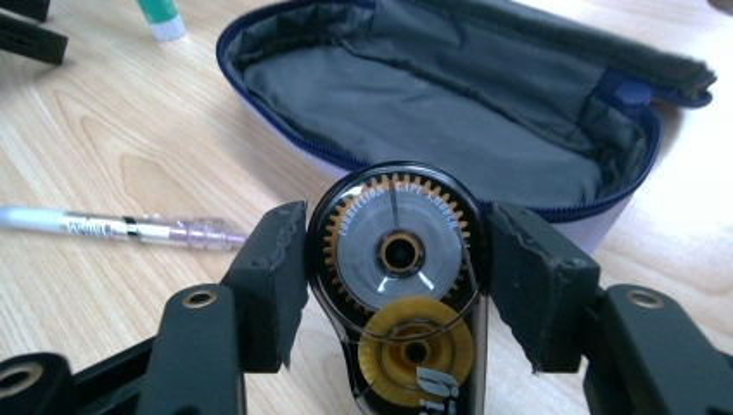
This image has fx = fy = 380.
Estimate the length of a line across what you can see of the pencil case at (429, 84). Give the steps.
Physical size ≈ 21.3 cm
Edge pixels: (236, 20), (654, 159)
Apparent size = √((654 - 236)² + (159 - 20)²) = 441 px
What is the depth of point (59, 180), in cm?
21.2
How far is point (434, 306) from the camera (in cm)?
8.8
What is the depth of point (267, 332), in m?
0.069
